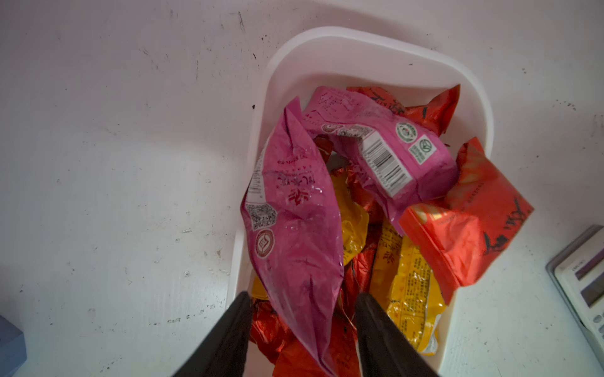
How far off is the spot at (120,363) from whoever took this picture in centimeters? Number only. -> 19.9
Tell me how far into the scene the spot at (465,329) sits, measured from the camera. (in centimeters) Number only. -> 22.7
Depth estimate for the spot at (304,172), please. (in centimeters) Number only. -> 10.5
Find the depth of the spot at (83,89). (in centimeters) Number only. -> 18.1
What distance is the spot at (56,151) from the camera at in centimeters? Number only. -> 18.2
